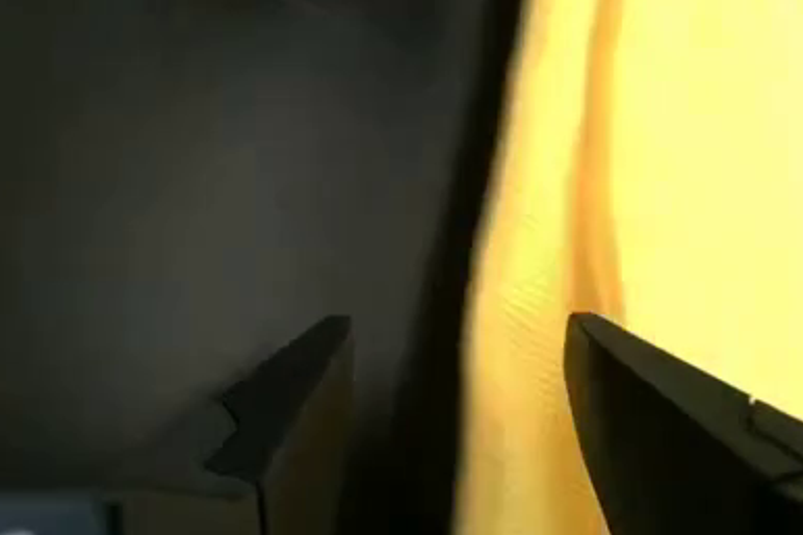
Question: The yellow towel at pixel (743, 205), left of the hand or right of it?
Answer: Right

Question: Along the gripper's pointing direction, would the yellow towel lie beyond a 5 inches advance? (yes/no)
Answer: No

